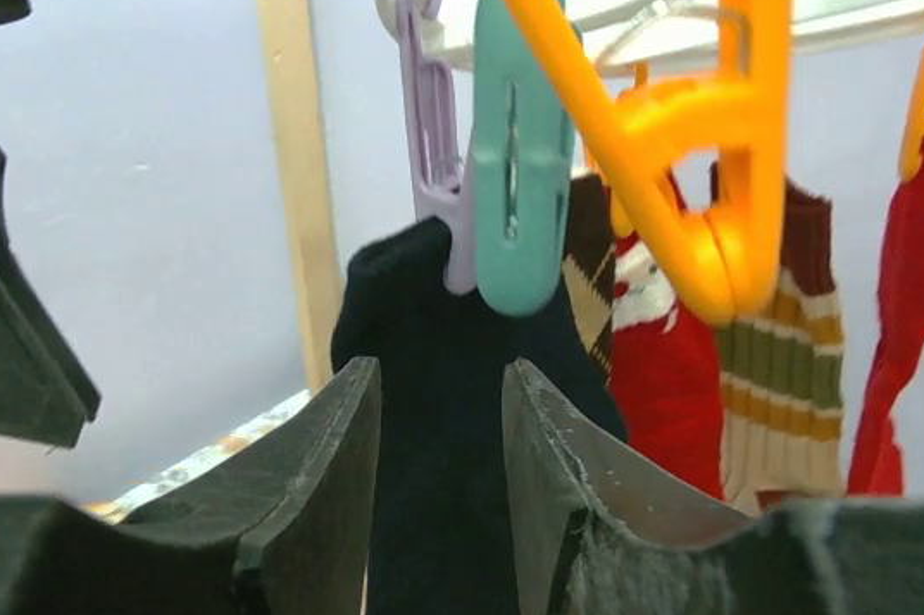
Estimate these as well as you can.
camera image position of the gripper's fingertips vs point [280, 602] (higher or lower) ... higher
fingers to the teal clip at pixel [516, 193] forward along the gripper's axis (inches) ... 0.8
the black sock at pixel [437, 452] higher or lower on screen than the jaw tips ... lower
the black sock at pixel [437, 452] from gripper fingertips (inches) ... 3.1
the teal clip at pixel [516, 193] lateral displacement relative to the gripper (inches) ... right 0.6
